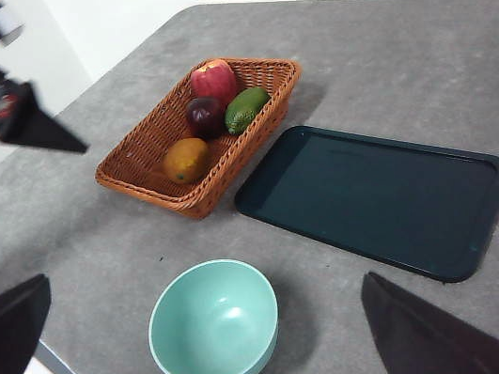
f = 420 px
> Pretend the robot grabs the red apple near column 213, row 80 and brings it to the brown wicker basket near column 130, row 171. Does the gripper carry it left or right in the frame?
left
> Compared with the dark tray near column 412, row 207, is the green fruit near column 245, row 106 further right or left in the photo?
left
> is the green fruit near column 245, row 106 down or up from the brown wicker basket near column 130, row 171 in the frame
up
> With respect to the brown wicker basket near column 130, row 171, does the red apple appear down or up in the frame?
up
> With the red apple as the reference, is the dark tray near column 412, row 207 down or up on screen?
down
